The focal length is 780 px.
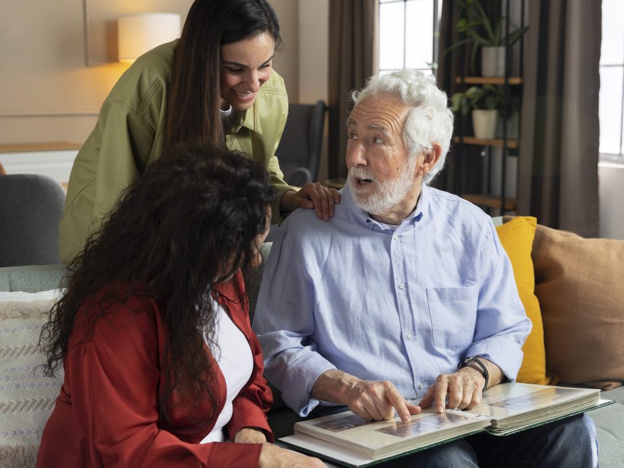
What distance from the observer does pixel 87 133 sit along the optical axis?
624 centimetres

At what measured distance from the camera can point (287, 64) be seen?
22.3ft

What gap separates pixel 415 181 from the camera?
6.48 ft

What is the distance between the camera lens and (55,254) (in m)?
2.86

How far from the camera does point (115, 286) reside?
1.27m

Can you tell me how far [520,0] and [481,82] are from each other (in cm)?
51

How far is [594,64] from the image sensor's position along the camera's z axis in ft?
13.3

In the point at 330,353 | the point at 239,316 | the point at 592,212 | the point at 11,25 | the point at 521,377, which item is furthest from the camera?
the point at 11,25

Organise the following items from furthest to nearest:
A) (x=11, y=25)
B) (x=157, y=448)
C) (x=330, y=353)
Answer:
(x=11, y=25) > (x=330, y=353) > (x=157, y=448)

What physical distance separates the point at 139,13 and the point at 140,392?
5471 millimetres

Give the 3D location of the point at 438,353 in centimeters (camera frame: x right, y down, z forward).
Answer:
(31, 29, 190)

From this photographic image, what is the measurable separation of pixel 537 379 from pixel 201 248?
1348 millimetres

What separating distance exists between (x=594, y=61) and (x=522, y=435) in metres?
2.87

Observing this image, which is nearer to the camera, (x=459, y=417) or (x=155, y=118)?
(x=459, y=417)

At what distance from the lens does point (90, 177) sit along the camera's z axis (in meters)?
2.02

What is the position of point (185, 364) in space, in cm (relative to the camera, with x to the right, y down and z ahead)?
(-20, 21, 127)

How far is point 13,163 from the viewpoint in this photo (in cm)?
546

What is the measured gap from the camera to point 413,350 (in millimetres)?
1867

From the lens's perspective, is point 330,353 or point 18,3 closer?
point 330,353

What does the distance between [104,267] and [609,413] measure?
1421 mm

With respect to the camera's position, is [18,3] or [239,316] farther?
[18,3]

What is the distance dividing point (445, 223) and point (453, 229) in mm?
27

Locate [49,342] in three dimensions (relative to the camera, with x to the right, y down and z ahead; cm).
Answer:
(-52, 22, 155)
